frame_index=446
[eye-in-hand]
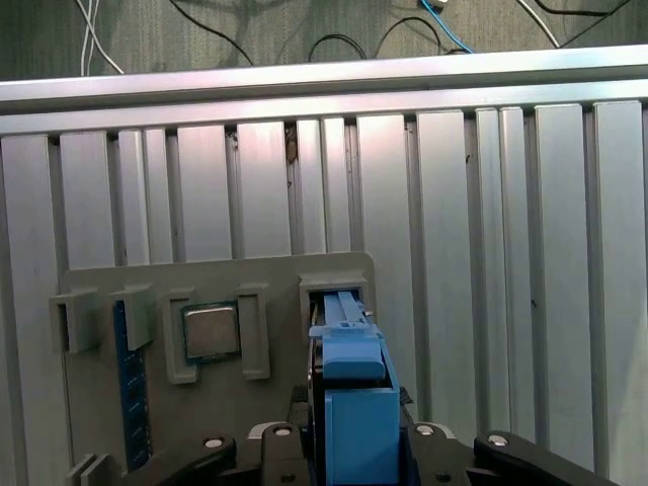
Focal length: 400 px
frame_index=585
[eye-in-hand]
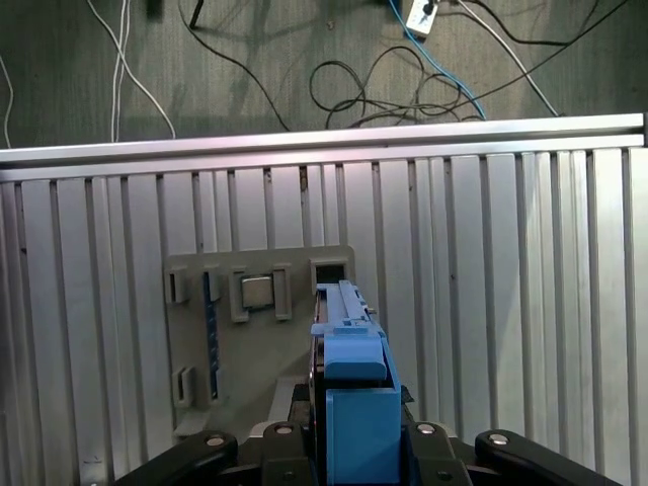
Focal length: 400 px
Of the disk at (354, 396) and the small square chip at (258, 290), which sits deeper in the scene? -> The small square chip is further.
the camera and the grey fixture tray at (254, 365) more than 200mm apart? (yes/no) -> yes
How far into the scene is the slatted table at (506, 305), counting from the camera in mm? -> Somewhere near 449mm.
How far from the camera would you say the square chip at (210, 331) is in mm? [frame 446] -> About 250mm.
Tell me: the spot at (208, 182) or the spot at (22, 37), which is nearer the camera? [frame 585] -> the spot at (208, 182)
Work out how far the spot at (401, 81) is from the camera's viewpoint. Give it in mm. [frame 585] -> About 1279mm from the camera.
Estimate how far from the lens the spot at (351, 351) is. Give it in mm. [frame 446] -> Approximately 119mm.
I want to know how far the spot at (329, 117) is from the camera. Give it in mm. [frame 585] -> Around 1285mm.
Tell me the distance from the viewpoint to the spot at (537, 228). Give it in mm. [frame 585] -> Approximately 447mm.
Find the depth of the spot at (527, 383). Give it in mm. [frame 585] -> Depth: 452mm.
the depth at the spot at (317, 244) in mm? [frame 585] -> Its depth is about 446mm.
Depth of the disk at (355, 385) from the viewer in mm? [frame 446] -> It's 114mm away.
